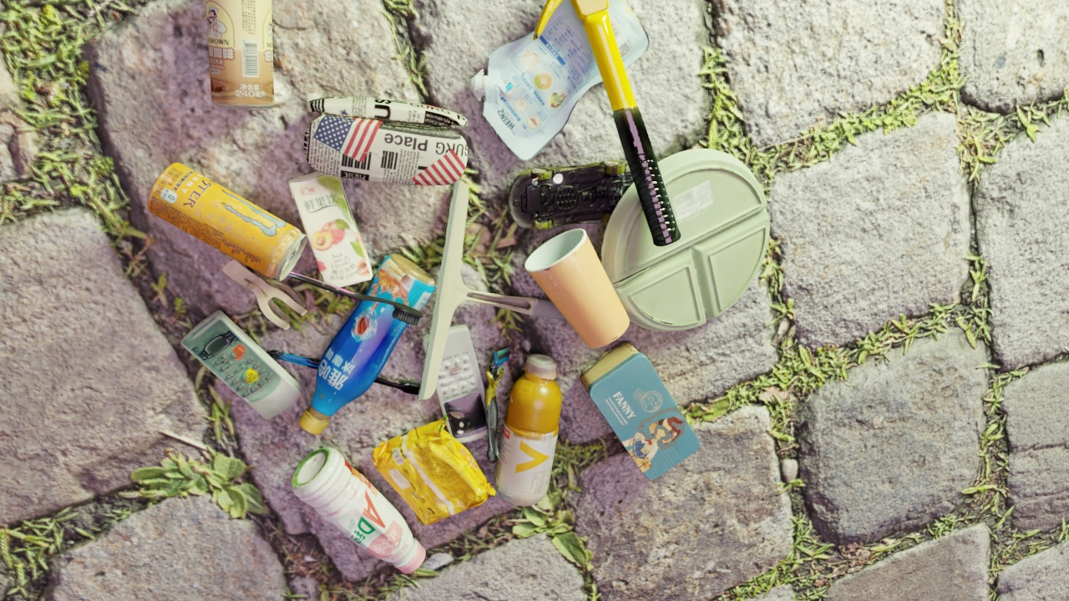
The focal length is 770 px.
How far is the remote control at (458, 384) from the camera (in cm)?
92.5
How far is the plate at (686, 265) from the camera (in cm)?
90.9
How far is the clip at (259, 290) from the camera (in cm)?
82.3
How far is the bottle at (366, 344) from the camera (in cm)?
85.2
